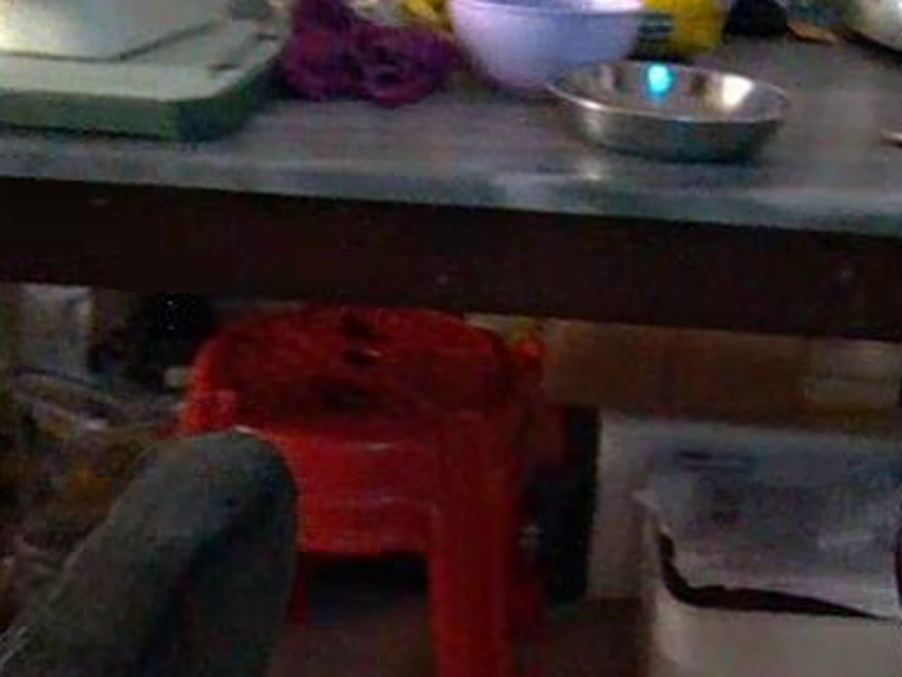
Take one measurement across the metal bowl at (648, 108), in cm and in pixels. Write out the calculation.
Physical size ≈ 13.1 cm
Edge pixels: (556, 95), (776, 127)
Size in the image = sqrt((776 - 556)^2 + (127 - 95)^2) = 222 px
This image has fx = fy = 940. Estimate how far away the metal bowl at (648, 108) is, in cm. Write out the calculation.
Depth = focal length * physical size / size in the image = 940 * 13.1 / 222 = 55.5 cm
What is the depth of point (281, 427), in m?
0.769
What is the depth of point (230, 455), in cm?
9.2
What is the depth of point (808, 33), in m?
0.986
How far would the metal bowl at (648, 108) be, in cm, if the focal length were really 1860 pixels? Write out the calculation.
Depth = focal length * physical size / size in the image = 1860 * 13.1 / 222 = 109.8 cm
